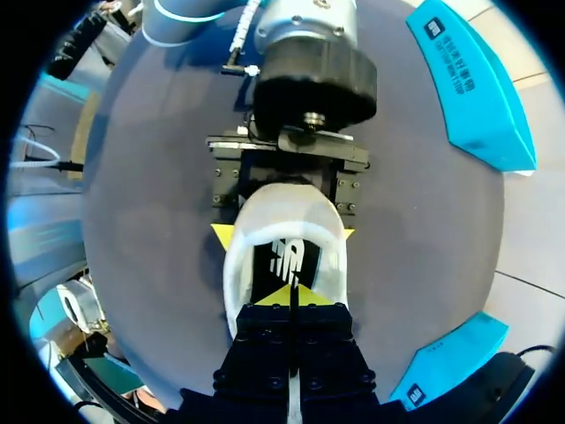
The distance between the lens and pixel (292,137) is 0.124 m.
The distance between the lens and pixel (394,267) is 0.220 m.
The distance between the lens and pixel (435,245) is 0.227 m.
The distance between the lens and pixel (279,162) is 0.193 m.
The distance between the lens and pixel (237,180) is 0.134 m.
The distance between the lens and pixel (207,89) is 0.174 m.
